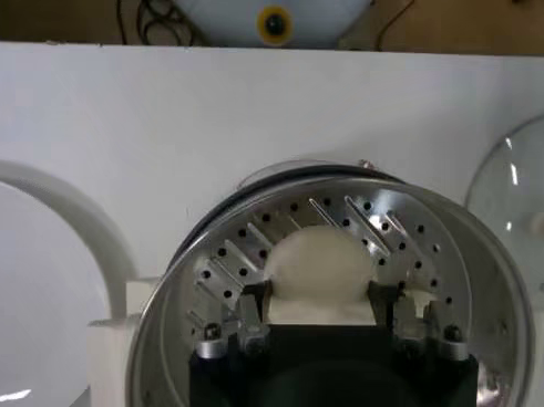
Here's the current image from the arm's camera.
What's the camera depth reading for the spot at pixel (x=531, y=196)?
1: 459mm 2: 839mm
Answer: 1
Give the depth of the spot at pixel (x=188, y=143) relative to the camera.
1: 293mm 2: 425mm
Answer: 2
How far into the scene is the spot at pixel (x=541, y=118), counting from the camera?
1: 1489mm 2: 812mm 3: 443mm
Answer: 3
